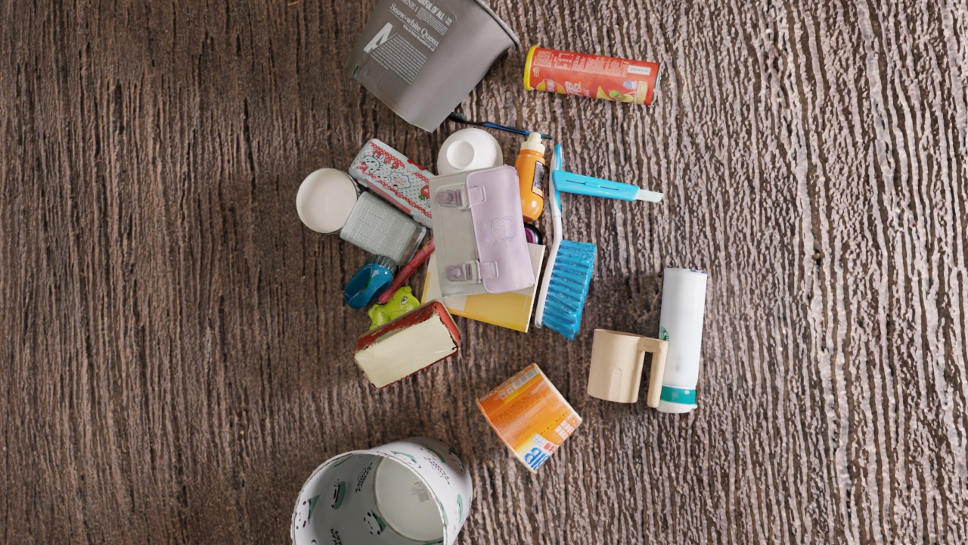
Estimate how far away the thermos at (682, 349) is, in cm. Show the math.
Opposite edges: (685, 268), (673, 413)
Real span across the view ≈ 22.7 cm
Span in pixels = √((685 − 673)² + (413 − 268)²) = 145 px
Focal length ≈ 690 px
Depth = focal length × real span / span in pixels = 690 × 22.7 / 145 = 108.0 cm
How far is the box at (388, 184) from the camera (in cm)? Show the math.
Opposite edges: (349, 167), (432, 223)
Real span across the view ≈ 17.3 cm
Span in pixels = √((432 − 349)² + (223 − 167)²) = 100 px
Depth = focal length × real span / span in pixels = 690 × 17.3 / 100 = 119.4 cm
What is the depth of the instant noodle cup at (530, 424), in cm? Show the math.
Opposite edges: (497, 386), (553, 453)
Real span across the view ≈ 13.9 cm
Span in pixels = √((553 − 497)² + (453 − 386)²) = 87 px
Depth = focal length × real span / span in pixels = 690 × 13.9 / 87 = 110.2 cm
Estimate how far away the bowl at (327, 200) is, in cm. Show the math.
Opposite edges: (327, 167), (327, 234)
Real span across the view ≈ 11.8 cm
Span in pixels = 234 − 167 = 67 px
Depth = focal length × real span / span in pixels = 690 × 11.8 / 67 = 121.5 cm
